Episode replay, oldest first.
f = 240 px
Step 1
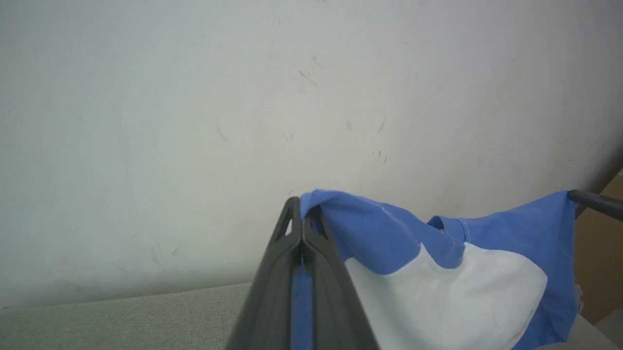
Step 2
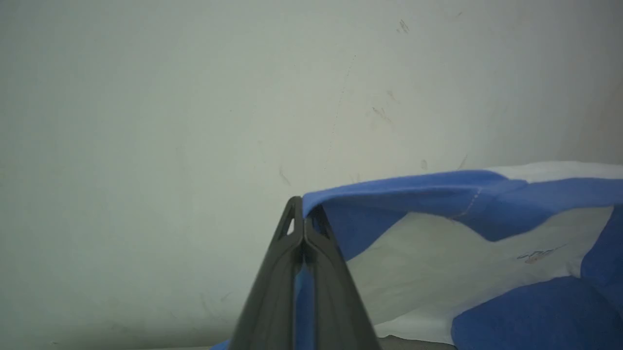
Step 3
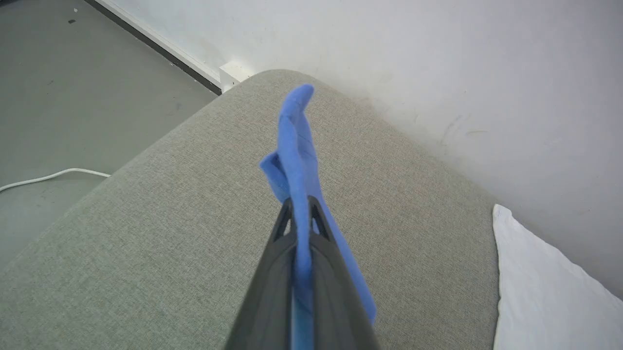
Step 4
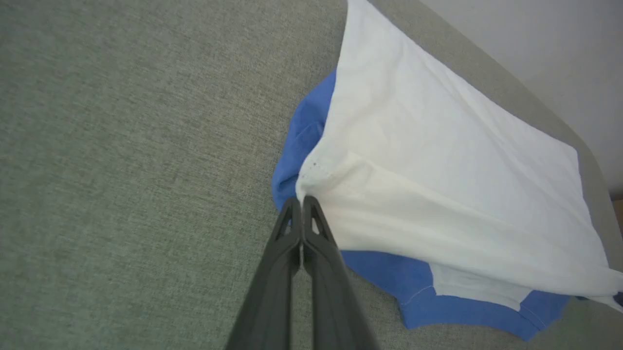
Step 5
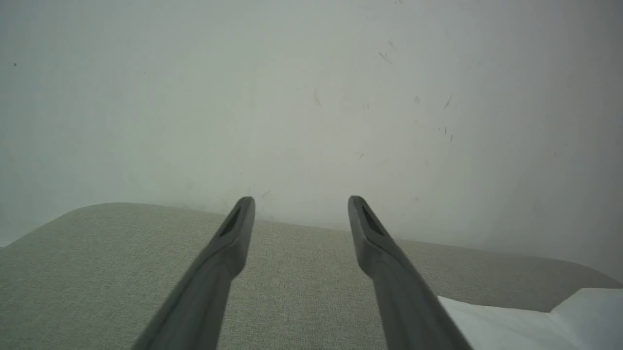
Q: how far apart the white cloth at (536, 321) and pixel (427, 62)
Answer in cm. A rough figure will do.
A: 44 centimetres
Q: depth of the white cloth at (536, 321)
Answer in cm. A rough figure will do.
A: 28 centimetres
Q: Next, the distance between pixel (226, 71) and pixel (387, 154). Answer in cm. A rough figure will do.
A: 37 centimetres
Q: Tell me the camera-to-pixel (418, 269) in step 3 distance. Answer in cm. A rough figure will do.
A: 25 centimetres
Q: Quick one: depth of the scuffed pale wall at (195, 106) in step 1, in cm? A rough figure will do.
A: 32 centimetres
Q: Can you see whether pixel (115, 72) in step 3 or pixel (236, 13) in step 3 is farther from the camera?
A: Pixel (115, 72) in step 3
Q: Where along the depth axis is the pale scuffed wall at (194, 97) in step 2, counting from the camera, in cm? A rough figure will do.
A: 27 centimetres
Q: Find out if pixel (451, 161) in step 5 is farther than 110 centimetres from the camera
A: No
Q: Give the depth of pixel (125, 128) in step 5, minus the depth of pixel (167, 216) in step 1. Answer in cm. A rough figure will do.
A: 12 centimetres
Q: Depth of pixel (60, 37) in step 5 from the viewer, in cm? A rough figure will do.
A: 45 centimetres
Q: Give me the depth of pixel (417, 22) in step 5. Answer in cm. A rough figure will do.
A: 43 centimetres
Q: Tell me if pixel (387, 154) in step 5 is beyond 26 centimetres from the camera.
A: Yes
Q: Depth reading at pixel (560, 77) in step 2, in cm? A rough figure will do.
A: 29 centimetres
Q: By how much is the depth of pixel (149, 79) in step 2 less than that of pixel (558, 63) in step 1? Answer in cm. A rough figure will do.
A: 19 centimetres
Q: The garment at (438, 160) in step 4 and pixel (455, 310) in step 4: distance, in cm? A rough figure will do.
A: 11 centimetres
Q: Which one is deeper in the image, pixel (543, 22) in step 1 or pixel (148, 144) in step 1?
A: Pixel (543, 22) in step 1
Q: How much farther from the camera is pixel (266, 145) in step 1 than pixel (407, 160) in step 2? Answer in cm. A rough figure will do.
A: 5 centimetres
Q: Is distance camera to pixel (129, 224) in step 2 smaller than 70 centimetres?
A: Yes
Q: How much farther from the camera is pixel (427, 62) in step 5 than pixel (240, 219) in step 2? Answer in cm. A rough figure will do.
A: 12 centimetres
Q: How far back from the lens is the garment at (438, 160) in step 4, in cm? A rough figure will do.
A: 18 centimetres
